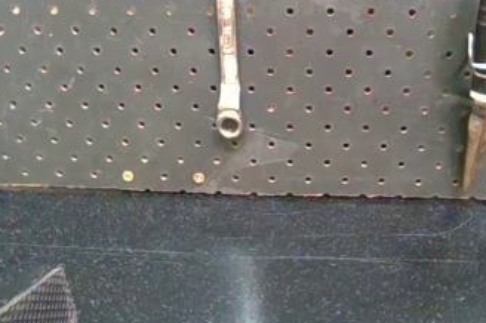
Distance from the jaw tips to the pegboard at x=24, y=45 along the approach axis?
Around 23.1 cm forward.
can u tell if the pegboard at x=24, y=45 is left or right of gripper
I'd say left.
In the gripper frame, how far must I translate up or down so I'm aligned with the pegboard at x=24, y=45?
It's 2.9 cm down in the gripper's frame.
